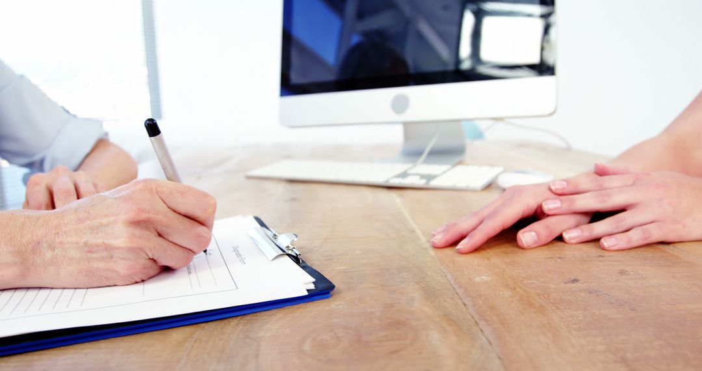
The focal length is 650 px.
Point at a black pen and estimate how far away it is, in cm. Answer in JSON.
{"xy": [162, 151], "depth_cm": 61.5}
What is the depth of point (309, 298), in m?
0.540
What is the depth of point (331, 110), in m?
1.101
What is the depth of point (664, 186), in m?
0.662
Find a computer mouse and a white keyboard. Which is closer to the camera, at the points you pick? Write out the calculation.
Computer mouse: pixel (521, 178), depth ≈ 87.7 cm
White keyboard: pixel (381, 174), depth ≈ 96.6 cm
Comparison: 87.7 < 96.6
Answer: computer mouse
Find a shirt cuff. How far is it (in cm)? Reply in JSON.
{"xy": [73, 143], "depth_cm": 97.2}
